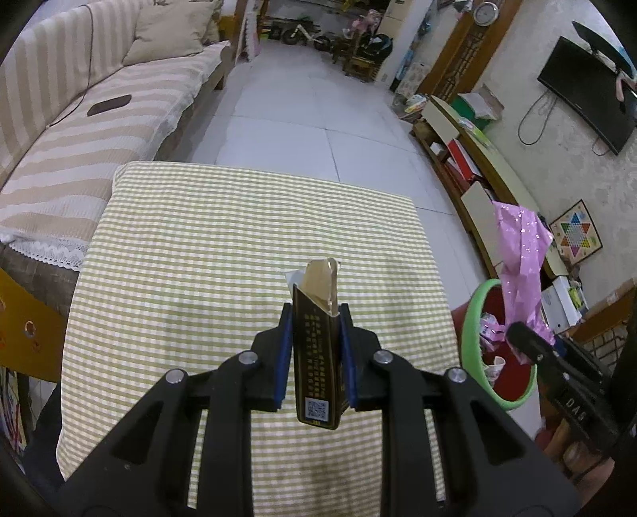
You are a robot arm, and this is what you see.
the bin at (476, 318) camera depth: 0.302m
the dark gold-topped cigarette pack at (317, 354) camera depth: 0.096m
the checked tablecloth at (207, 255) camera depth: 0.280m
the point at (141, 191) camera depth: 0.295m
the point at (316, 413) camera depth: 0.090m
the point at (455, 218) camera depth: 1.315m
